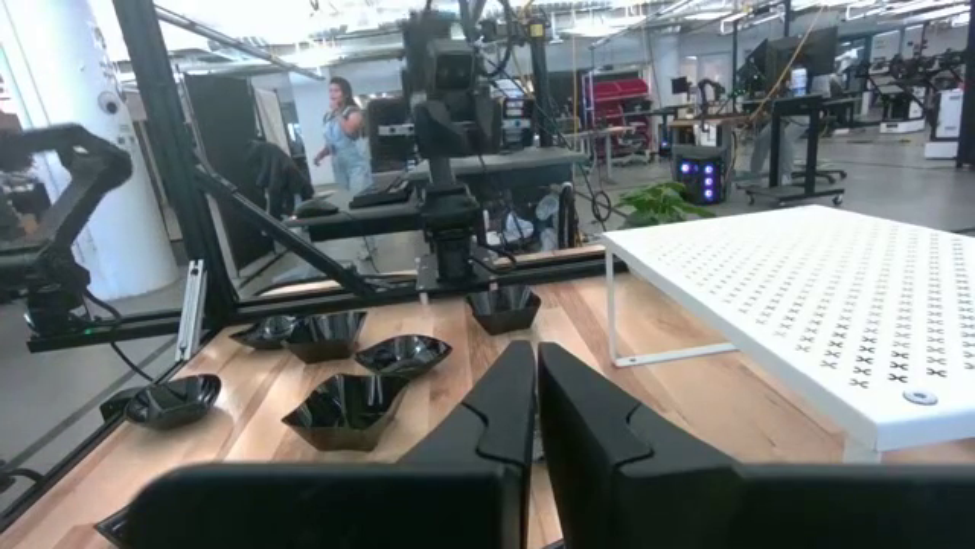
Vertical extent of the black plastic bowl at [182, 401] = 1 inch
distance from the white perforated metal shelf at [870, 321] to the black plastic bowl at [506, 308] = 17 inches
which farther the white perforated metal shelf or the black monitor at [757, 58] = the black monitor
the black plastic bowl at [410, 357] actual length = 4 inches
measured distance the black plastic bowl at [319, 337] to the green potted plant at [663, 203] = 20 inches
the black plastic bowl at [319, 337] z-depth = 23 inches
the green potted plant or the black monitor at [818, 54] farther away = the black monitor
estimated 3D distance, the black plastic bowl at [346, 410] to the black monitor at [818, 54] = 188 inches
